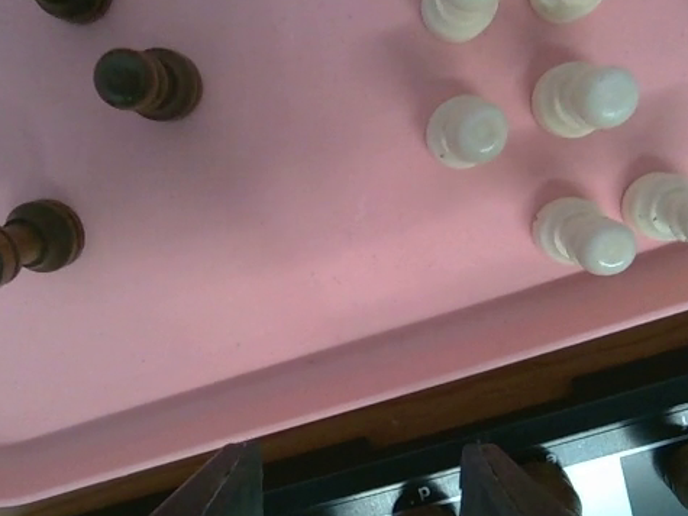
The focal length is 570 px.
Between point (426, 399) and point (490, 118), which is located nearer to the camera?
point (490, 118)

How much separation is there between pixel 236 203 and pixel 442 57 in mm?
58

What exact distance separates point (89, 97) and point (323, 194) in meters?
0.058

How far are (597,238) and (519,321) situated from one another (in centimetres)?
3.3

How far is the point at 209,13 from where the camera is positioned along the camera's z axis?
0.419ft

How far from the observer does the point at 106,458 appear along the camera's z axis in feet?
0.474

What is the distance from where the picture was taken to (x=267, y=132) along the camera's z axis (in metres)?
0.133

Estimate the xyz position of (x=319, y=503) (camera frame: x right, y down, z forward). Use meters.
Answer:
(-0.006, 0.061, 0.139)

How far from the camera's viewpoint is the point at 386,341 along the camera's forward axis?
142 mm

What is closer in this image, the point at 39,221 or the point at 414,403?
the point at 39,221

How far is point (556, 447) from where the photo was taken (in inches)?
5.22

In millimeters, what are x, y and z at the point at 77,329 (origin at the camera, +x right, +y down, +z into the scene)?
(-68, 18, 146)

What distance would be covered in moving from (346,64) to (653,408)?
107 millimetres

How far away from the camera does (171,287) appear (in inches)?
5.60

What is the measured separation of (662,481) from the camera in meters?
0.134

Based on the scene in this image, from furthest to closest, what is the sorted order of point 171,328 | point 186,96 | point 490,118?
point 171,328 → point 186,96 → point 490,118

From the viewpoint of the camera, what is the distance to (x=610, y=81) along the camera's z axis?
0.332ft

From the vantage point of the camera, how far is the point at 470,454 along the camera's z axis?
0.294 ft

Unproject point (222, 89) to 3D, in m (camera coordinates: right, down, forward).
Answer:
(-0.028, -0.038, 0.131)

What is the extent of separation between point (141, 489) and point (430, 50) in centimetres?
13.9

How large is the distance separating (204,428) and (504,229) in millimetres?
89

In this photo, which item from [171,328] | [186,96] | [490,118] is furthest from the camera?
[171,328]
